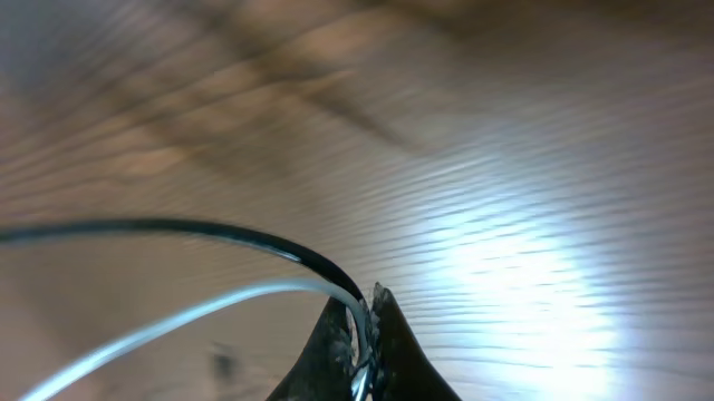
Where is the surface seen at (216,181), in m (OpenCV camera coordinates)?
(-0.084, -0.011, 0.221)

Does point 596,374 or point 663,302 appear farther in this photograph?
point 596,374

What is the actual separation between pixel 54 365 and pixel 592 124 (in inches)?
23.93

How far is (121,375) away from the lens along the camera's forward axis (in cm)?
38.1

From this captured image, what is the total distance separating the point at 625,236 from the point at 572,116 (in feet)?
0.175

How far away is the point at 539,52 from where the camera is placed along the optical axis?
13.3 centimetres

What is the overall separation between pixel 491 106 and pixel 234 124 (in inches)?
5.24

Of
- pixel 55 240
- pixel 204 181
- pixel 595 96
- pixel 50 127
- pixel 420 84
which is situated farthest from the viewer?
pixel 55 240

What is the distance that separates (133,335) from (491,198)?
0.346 m

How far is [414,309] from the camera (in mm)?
196

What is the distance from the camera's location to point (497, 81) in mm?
141

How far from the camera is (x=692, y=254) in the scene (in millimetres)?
136

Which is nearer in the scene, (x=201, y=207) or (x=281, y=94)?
(x=281, y=94)

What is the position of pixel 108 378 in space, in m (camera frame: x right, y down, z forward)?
(-0.271, 0.199, 0.396)

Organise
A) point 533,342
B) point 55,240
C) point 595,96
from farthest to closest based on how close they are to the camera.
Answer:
point 55,240, point 533,342, point 595,96

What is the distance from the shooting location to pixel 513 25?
0.133 m

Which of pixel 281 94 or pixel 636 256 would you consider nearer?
pixel 636 256

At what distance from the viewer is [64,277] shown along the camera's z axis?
351 millimetres

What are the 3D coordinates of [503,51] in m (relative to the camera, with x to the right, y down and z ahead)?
(0.057, -0.056, 0.137)

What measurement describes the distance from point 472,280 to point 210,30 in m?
0.183

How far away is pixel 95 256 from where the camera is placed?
1.029 feet

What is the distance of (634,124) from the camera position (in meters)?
0.129

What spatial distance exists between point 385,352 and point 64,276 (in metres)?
0.410
